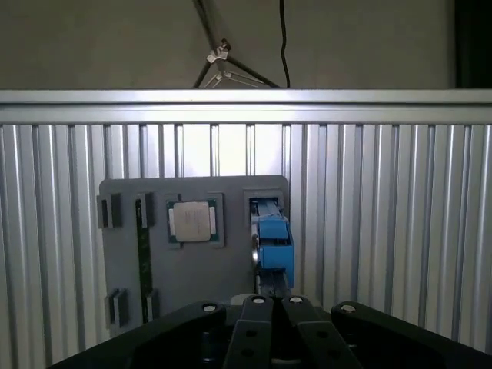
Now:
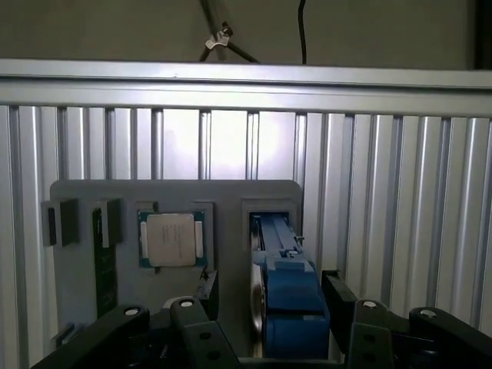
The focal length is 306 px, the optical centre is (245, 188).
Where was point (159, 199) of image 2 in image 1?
[182, 191]
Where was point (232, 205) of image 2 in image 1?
[236, 195]
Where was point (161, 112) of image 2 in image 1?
[181, 126]
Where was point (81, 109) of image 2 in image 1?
[121, 126]
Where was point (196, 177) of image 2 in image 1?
[208, 175]
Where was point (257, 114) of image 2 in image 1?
[254, 126]
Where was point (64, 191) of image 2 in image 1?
[110, 187]
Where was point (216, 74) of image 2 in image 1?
[222, 97]
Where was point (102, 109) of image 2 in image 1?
[137, 125]
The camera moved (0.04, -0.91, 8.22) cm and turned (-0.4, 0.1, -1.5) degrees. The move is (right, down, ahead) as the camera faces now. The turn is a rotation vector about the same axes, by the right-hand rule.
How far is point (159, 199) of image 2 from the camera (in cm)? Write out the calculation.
Same point in image 1: (182, 191)
Lens distortion: small
Without the rotation = (182, 191) rotated by (0.4, -0.1, 1.5) degrees = (181, 187)
Shift in x = 181 - 159 = 22 px
Pixels from centre = 181 - 245 = -64 px
Depth = (focal length * move right - pixels from centre * move ahead) / shift = (306 * 0.04 - (-64) * 8.22) / 22 = (12.24 - (-526.08)) / 22 = 538.32 / 22 = 24.5 cm
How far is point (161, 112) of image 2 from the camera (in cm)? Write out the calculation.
Same point in image 1: (181, 126)
Lens distortion: small
Without the rotation = (181, 126) rotated by (0.4, -0.1, 1.5) degrees = (182, 122)
Shift in x = 182 - 161 = 21 px
Pixels from centre = 182 - 245 = -63 px
Depth = (focal length * move right - pixels from centre * move ahead) / shift = (306 * 0.04 - (-63) * 8.22) / 21 = (12.24 - (-517.86)) / 21 = 530.1 / 21 = 25.2 cm
